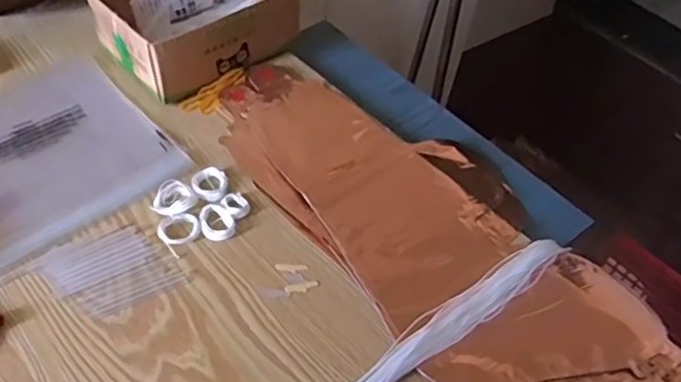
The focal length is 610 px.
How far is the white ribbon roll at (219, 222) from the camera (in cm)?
52.7
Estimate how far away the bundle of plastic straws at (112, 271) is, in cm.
50.1
